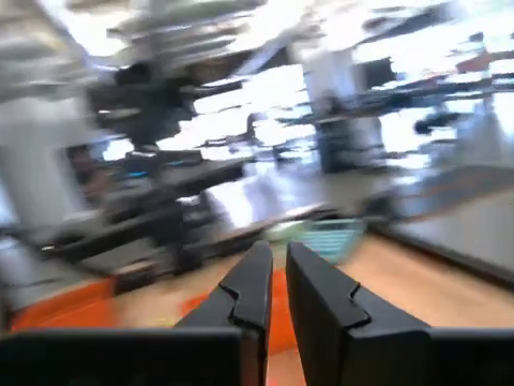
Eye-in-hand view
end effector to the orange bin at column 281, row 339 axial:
9 in
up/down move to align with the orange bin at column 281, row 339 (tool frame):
down by 10 in
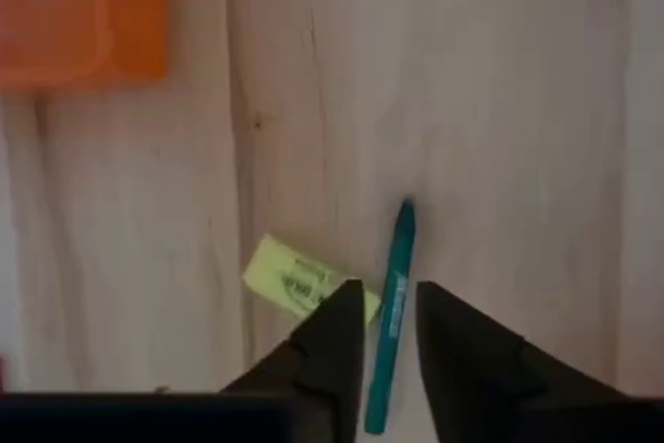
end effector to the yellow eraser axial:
2 in
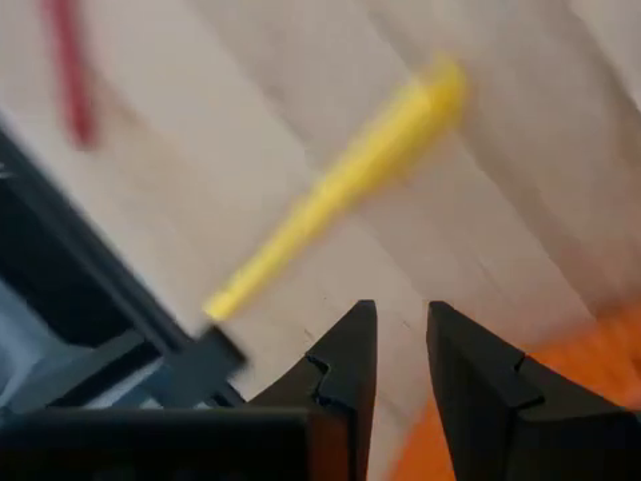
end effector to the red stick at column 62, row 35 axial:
3 in
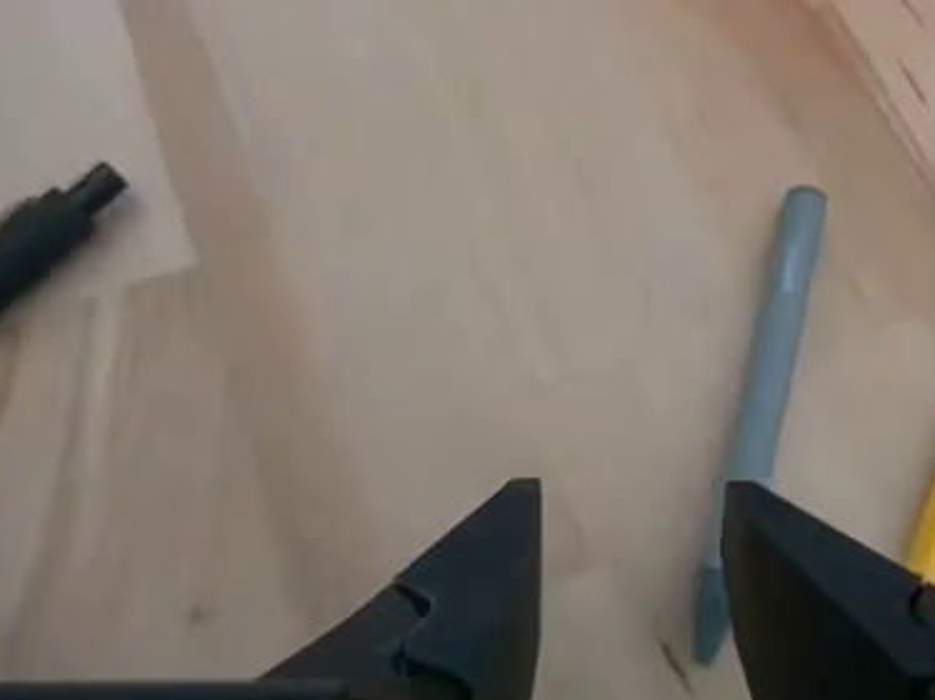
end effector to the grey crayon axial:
2 in
